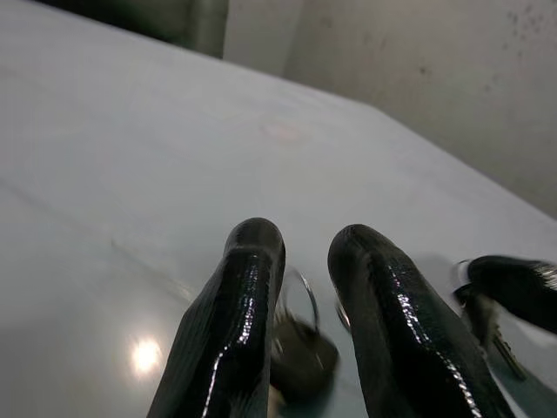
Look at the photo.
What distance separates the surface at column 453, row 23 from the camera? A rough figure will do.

It's about 86 cm away.

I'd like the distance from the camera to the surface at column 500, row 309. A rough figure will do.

About 23 cm from the camera.

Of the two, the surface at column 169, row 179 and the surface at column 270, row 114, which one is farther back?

Looks like the surface at column 270, row 114.

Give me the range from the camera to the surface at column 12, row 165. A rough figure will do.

It's 19 cm away.

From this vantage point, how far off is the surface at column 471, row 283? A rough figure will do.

Close to 24 cm.

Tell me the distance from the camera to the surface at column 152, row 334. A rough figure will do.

Its depth is about 13 cm.

